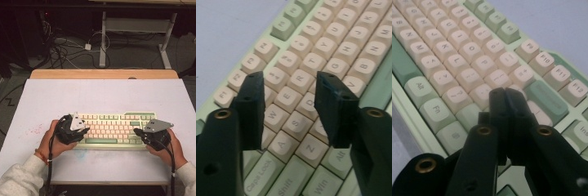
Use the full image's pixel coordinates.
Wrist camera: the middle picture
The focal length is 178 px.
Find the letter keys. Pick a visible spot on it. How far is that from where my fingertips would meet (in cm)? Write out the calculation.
Where the fingertips would meet: pixel (288, 90), depth: about 10.8 cm
Letter keys: pixel (300, 77), depth: about 14.6 cm
Ahead = object depth - fingertip depth = 14.6 - 10.8 = 3.8 cm
Right of the fingertips: about 1.1 cm
Down from the fingertips: about -1.3 cm
Distance = sqrt(ahead^2 + right^2 + down^2) = sqrt(3.8^2 + 1.1^2 + (-1.3)^2) = 4.2 cm
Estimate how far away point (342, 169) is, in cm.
11.2
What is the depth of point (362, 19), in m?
0.156
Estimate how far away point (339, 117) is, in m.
0.080
